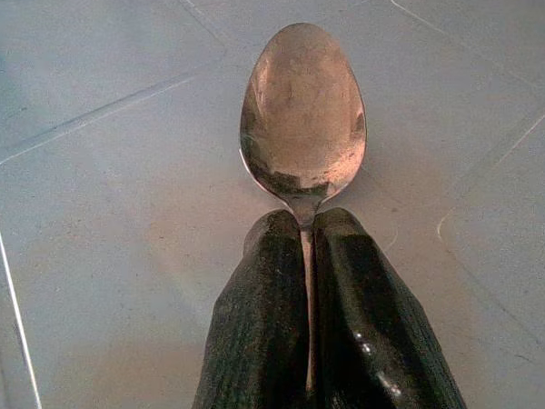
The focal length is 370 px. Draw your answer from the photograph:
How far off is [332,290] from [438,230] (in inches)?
2.57

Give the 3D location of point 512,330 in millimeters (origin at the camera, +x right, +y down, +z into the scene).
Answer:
(64, 34, 98)

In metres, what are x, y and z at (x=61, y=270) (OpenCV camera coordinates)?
(-0.060, 0.019, 0.102)

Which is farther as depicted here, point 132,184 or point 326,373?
point 132,184

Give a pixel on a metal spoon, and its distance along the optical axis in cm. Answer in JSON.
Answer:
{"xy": [304, 114], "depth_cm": 11.3}

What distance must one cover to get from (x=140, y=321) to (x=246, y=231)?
0.125 feet

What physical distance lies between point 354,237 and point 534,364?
2.47 inches

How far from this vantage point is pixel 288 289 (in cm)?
6.6

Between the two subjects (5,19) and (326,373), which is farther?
(5,19)

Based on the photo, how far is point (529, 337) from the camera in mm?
97

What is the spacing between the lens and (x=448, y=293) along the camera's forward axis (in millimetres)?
104

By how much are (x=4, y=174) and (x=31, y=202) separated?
0.017 meters

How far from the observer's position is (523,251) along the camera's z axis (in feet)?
0.374

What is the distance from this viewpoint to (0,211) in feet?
0.369

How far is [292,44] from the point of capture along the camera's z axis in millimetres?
112

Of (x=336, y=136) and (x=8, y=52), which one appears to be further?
(x=8, y=52)

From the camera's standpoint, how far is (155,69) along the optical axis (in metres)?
0.154

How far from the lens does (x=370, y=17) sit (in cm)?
19.8
